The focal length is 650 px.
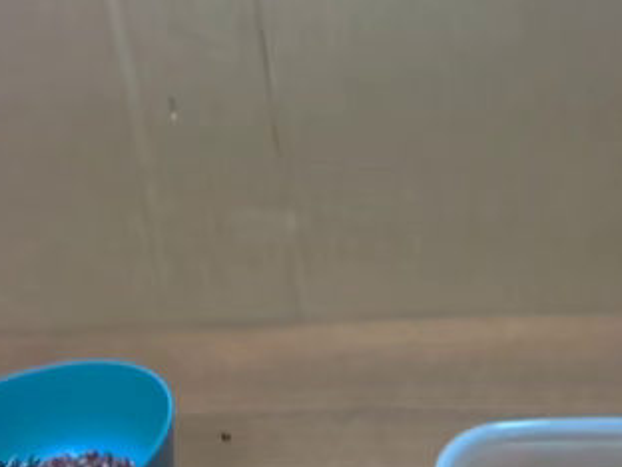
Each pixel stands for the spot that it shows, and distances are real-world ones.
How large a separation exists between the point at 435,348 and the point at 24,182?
45.1cm

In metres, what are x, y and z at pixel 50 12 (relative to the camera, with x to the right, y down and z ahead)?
(-0.242, -0.206, 0.629)

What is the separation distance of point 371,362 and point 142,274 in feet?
0.888

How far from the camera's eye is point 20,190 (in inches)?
27.29

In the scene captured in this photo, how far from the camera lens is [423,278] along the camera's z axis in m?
0.628

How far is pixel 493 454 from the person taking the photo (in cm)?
33.7

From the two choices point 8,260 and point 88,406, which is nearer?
point 88,406

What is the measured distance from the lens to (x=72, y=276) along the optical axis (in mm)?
712

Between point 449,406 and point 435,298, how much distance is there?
159 millimetres

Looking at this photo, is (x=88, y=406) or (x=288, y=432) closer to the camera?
(x=88, y=406)

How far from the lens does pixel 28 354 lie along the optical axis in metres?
0.695

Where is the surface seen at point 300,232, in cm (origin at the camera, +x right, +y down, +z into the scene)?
(-0.9, -0.1, 64.2)

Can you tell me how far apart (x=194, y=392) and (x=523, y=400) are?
279 mm

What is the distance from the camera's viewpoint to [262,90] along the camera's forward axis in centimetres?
60.8

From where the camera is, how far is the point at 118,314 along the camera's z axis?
715mm

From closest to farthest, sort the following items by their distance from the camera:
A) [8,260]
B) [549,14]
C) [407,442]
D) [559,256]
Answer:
[407,442], [549,14], [559,256], [8,260]

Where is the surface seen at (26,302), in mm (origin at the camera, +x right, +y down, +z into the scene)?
(-314, 77, 735)

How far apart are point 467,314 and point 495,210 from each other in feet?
0.356

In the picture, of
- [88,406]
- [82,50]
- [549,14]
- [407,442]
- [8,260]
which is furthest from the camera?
[8,260]

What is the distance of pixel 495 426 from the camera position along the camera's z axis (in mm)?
341

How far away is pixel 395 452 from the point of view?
44.8 centimetres

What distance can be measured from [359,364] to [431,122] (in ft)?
0.742

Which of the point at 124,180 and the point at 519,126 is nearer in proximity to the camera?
the point at 519,126
